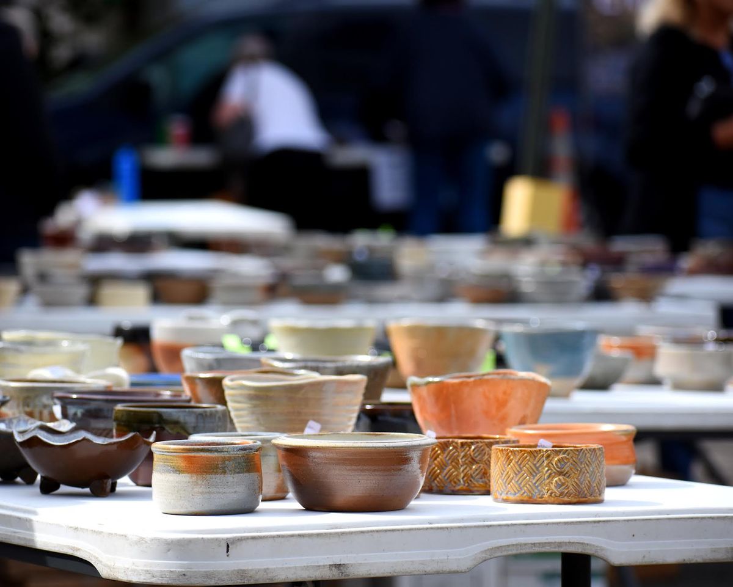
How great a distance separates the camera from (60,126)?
66.8ft

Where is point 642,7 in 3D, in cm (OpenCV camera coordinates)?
(161, -168, 1777)

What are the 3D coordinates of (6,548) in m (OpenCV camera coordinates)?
(-0.38, 0.27, 3.18)

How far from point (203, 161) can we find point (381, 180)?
134 centimetres

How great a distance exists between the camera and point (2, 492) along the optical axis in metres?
3.49

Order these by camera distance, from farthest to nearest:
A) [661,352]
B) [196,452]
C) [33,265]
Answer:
[33,265], [661,352], [196,452]

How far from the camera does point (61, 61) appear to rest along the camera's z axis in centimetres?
3092

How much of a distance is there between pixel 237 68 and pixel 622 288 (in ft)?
32.2

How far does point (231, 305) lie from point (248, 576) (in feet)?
18.3

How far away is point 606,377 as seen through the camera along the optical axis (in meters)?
5.49

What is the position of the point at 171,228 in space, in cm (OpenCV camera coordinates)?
(-84, -28, 1304)

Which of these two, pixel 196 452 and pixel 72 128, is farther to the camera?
pixel 72 128

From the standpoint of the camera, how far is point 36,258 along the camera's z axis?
942 cm

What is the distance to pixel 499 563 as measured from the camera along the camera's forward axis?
728 cm

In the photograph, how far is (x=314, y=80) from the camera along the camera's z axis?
20719 millimetres

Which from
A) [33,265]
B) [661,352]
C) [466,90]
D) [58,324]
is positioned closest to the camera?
[661,352]

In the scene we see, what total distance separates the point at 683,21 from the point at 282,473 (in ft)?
23.9

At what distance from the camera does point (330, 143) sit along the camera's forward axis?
20187 millimetres

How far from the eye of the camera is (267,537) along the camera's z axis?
288 centimetres

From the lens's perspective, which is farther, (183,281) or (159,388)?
(183,281)

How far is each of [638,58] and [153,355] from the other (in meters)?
5.22

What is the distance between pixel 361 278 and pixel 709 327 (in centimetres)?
189

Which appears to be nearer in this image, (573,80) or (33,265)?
(33,265)
